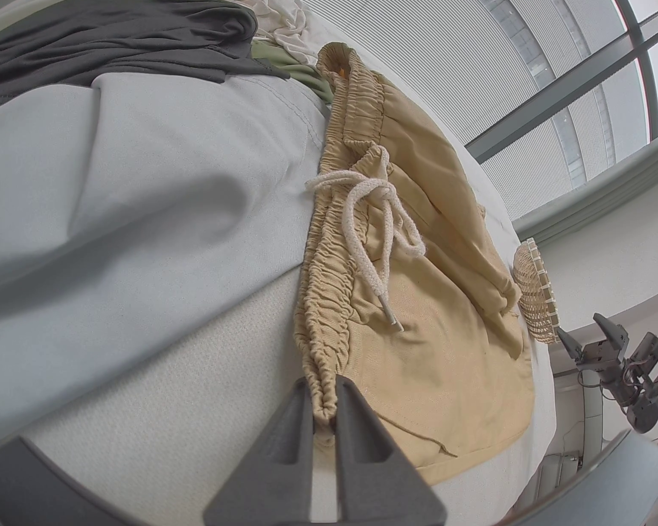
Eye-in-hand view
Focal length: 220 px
Is the point at x=318, y=328 set back farther from the camera than the point at x=444, y=406? (Y/N)
=> N
Looking at this photo, what's the depth of the point at x=400, y=381? Answer in metres.
=> 0.122 meters
I'd like to know the distance between the point at x=304, y=285 and the point at x=318, y=328. Answer in metres.
=> 0.025 meters
what is distance of the point at x=304, y=285 to the camera
Answer in metres.
=> 0.109 meters
How far apart, point to point, are the point at x=400, y=381 and the point at x=444, y=406? Answer in metres.
=> 0.054 meters
